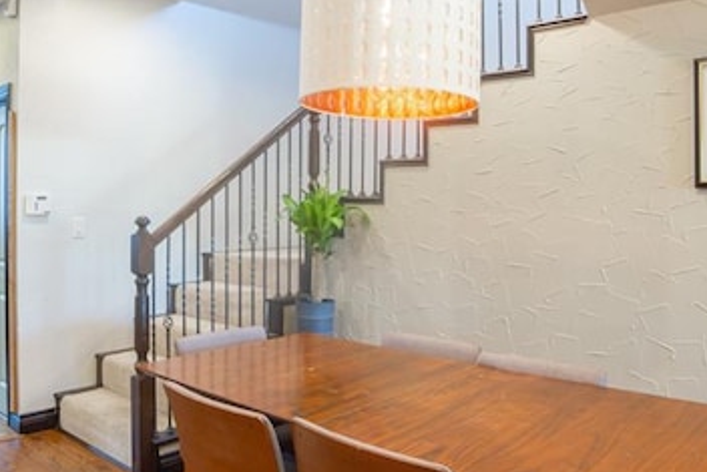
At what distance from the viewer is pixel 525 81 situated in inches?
128

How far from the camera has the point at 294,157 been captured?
16.9 ft

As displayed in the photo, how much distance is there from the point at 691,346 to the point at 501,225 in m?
1.02

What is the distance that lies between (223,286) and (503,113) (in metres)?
2.28

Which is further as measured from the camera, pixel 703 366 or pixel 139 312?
pixel 139 312

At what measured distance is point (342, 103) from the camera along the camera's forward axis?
7.08 feet

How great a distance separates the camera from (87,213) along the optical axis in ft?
13.3

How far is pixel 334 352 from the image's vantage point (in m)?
2.65

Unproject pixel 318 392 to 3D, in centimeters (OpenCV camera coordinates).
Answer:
(-12, 52, 205)

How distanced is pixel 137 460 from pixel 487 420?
2.07 meters

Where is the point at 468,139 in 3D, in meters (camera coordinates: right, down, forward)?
(0.60, -0.50, 3.44)

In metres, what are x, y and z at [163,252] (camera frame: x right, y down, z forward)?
(-1.42, 0.12, 4.59)

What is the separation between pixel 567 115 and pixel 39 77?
3.04 meters

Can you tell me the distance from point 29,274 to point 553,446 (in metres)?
3.32

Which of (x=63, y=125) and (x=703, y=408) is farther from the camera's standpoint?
(x=63, y=125)

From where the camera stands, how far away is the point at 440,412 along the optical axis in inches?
74.3

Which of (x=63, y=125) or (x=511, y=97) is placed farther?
(x=63, y=125)

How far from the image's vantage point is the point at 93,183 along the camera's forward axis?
4084 mm

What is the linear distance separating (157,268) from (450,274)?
7.34ft

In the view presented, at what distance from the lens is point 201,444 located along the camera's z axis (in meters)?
1.84

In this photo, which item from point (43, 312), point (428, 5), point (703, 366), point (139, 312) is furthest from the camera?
point (43, 312)

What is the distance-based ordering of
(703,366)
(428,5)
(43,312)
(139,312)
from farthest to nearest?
(43,312), (139,312), (703,366), (428,5)

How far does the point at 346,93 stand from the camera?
7.00ft
